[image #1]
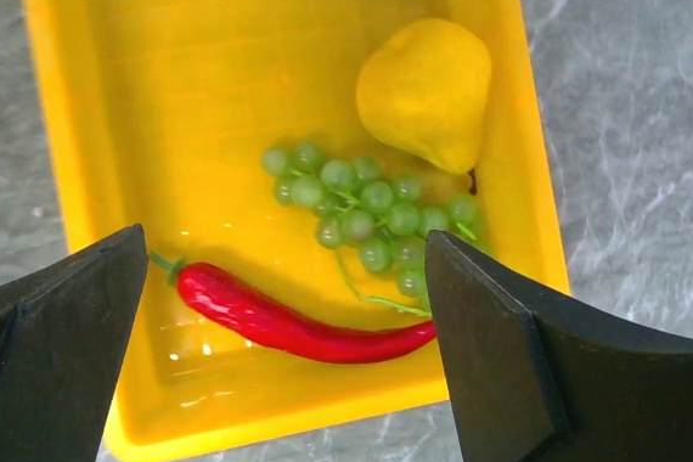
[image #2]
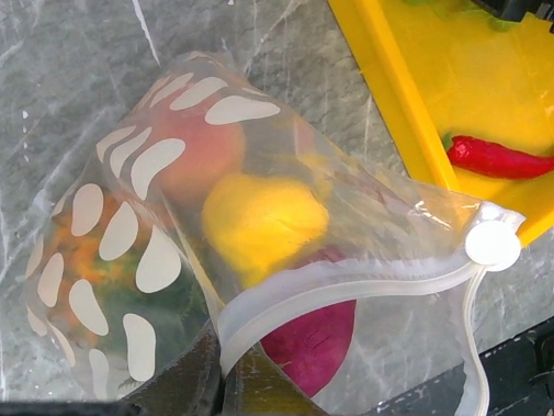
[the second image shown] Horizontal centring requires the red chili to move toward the left.
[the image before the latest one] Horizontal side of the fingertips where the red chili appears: left
